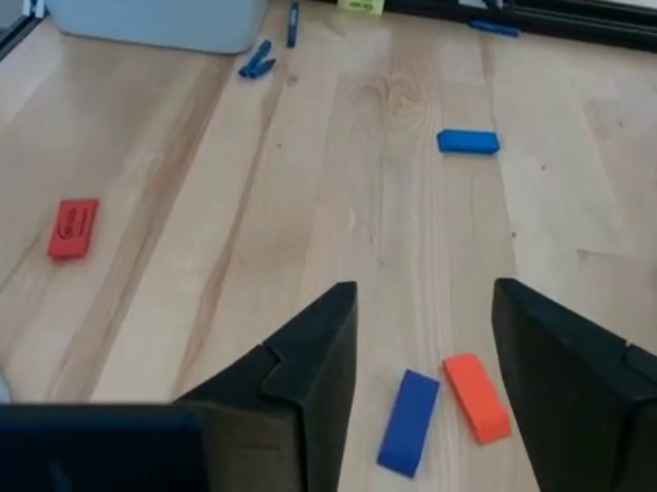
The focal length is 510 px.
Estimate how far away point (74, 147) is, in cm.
36.0
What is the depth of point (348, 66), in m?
0.47
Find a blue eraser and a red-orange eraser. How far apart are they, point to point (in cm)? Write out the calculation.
Blue eraser: pixel (401, 445), depth ≈ 24.8 cm
Red-orange eraser: pixel (486, 411), depth ≈ 26.4 cm
Offset in the image plane ≈ 4.6 cm
Depth offset = 26.4 - 24.8 = 1.6 cm
Distance = sqrt(offset in the image plane^2 + depth offset^2) = sqrt(4.6^2 + 1.6^2) = 4.9 cm
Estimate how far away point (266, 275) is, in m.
0.31
